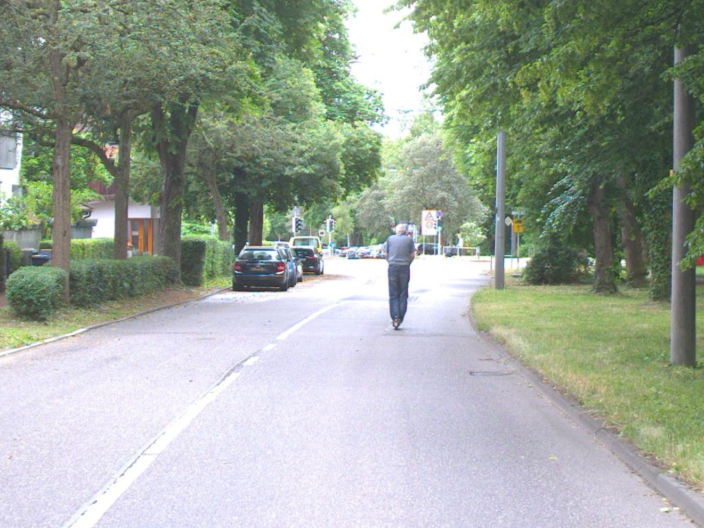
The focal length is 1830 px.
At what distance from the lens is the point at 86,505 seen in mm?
10430

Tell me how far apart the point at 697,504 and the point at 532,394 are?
8251mm

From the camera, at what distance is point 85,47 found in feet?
112

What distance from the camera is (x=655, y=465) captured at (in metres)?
11.8

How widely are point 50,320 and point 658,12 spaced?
54.5ft

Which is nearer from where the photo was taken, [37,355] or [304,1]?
[37,355]

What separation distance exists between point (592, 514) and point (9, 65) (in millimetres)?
25929

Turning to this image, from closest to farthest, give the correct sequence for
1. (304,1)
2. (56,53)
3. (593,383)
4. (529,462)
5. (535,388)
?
(529,462)
(593,383)
(535,388)
(56,53)
(304,1)

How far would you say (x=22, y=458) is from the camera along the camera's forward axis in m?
12.6

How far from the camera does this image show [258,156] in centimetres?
7672

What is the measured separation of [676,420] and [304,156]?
59.9m

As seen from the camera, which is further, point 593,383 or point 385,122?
point 385,122

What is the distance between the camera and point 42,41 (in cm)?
3259

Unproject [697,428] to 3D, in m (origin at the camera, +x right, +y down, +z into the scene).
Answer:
(2.55, 1.20, 13.46)

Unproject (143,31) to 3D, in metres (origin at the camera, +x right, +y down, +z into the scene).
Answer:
(-4.03, -4.47, 35.33)

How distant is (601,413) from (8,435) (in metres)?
4.83

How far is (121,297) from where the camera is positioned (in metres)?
38.6

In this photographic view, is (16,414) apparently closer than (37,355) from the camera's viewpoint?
Yes

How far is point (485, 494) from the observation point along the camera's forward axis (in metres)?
11.0

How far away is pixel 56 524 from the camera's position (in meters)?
9.92

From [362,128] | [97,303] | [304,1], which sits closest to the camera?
[97,303]

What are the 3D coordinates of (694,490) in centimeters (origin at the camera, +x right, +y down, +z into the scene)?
(198, 130, 1053)

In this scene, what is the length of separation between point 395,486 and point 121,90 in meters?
24.4
